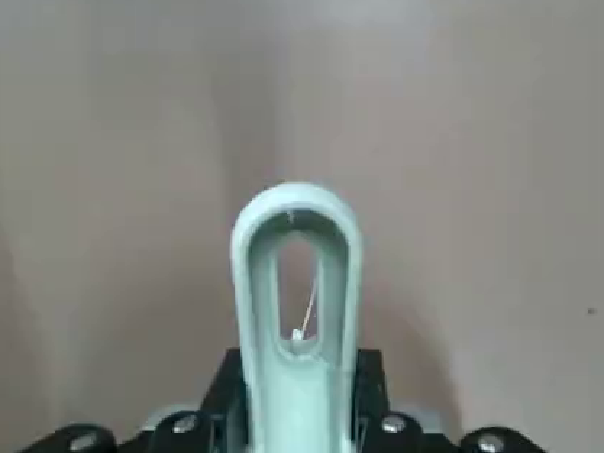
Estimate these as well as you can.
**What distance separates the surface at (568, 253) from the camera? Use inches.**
13 in

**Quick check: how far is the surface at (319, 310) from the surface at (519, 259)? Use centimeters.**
22 cm

